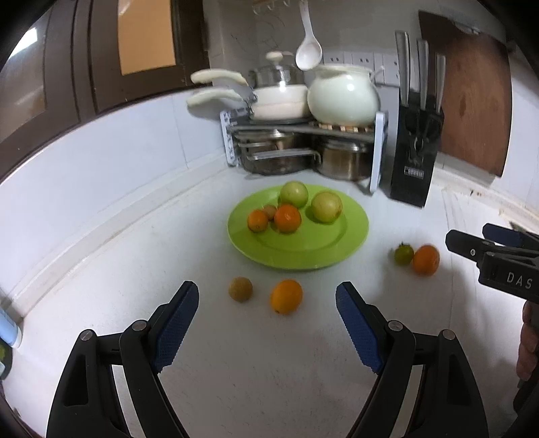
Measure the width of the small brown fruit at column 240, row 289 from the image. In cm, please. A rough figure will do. ~3 cm
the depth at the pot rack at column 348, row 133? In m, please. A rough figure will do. ~0.34 m
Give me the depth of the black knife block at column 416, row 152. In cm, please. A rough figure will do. ~30 cm
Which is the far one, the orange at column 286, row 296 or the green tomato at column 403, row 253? the green tomato
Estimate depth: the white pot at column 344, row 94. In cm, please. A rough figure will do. ~30 cm
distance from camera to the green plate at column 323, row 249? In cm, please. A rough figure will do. ~27 cm
